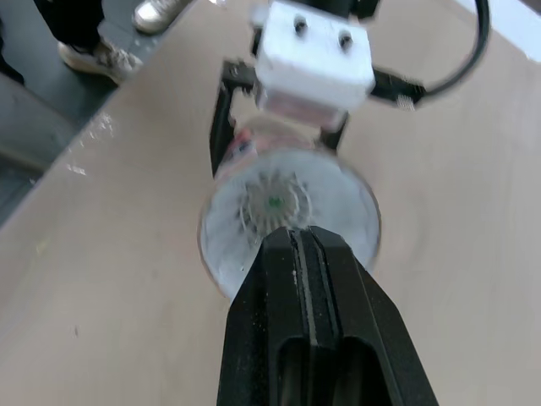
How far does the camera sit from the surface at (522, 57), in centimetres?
It's roughly 45.8 cm from the lens.
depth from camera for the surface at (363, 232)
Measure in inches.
That's 5.2 in.
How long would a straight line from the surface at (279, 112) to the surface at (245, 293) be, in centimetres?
I'd say 9.1 cm.
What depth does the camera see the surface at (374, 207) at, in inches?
Looks like 5.1 in.
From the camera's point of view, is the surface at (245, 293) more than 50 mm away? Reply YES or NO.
YES.
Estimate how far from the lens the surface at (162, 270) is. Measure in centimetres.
Estimated at 23.1 cm.
